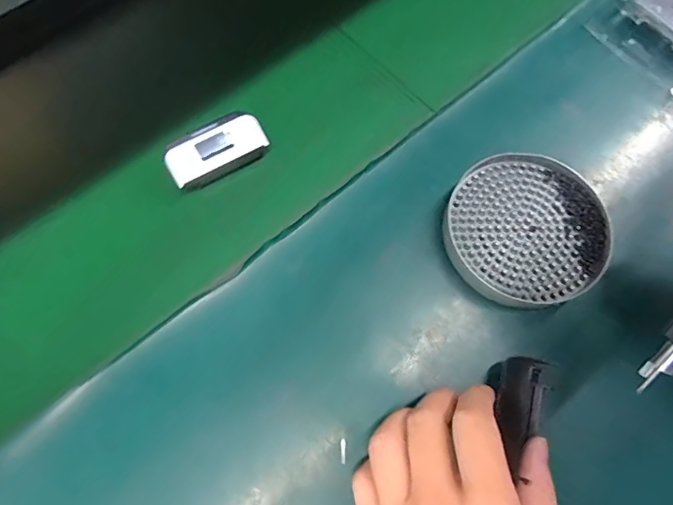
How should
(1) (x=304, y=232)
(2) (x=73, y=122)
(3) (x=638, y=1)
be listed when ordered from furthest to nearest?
1. (2) (x=73, y=122)
2. (3) (x=638, y=1)
3. (1) (x=304, y=232)

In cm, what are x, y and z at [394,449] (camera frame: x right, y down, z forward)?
(3.2, 10.8, 24.3)

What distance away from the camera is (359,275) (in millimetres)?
320

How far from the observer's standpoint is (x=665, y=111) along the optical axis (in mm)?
376

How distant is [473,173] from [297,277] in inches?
6.13

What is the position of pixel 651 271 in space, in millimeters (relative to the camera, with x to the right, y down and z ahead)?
(229, 14, 322)

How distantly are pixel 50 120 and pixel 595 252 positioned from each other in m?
0.565

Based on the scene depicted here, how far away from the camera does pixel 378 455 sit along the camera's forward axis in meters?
0.245

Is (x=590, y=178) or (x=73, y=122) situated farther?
(x=73, y=122)

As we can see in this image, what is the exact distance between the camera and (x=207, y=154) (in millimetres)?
343

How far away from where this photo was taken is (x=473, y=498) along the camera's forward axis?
21.0 centimetres

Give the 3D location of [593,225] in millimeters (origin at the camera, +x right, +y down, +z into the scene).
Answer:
(188, -20, 322)

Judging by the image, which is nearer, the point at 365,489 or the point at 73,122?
the point at 365,489

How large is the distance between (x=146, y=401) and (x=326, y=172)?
246 mm

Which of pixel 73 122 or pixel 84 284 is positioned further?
pixel 73 122

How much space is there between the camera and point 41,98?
1.611ft

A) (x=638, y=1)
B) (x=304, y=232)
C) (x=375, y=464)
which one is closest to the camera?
(x=375, y=464)

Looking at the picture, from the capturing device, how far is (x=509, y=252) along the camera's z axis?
319 mm

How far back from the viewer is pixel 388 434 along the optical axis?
0.819 feet

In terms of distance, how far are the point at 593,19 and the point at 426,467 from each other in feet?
1.337

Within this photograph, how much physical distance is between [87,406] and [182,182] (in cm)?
16.6

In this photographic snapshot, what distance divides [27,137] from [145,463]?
40.8 centimetres

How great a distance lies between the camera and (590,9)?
0.404 meters
